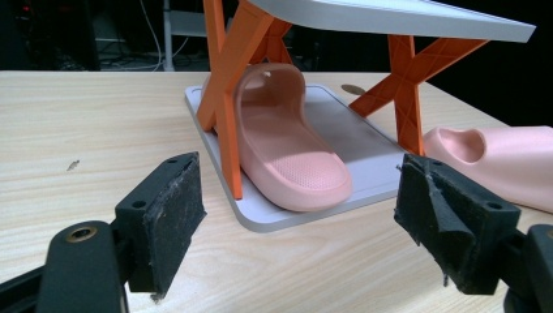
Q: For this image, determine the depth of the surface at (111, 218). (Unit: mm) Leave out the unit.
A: 218
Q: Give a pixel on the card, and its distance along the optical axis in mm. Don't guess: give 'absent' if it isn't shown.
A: absent
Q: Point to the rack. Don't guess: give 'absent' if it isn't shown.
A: (361, 154)
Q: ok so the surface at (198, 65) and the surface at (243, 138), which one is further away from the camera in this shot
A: surface at (198, 65)
